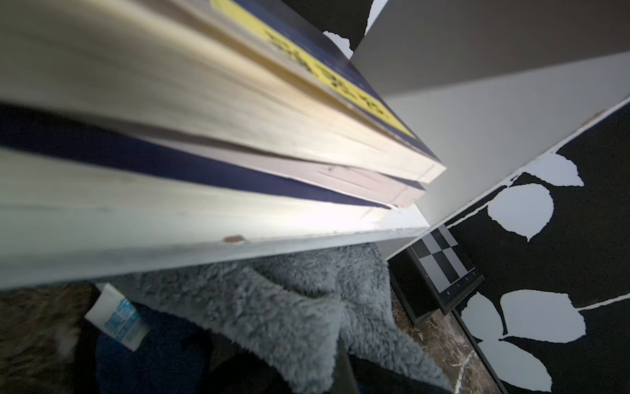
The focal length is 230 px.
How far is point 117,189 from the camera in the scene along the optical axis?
0.046 metres

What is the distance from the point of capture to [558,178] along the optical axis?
0.337m

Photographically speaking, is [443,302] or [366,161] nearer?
[366,161]

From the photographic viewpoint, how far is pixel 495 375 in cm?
34.5

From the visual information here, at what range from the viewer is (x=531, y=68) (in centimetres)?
11.7

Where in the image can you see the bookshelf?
[200, 246]

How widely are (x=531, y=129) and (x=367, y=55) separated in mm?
124

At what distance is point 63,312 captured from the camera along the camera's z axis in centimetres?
11.7

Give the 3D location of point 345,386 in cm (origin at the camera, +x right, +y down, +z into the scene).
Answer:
(0.8, 4.5, 5.7)

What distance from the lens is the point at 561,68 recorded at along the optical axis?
11.0 centimetres

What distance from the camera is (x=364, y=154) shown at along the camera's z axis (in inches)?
3.08

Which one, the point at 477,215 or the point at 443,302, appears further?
the point at 477,215

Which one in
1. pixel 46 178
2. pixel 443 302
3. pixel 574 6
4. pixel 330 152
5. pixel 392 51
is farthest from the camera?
pixel 443 302

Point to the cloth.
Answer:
(288, 302)

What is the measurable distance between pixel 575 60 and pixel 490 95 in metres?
0.031

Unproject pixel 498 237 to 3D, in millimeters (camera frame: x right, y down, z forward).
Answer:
(304, 63, 385)

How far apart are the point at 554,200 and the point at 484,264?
0.430ft

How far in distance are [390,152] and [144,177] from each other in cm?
7.4

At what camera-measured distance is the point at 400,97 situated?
0.549 feet
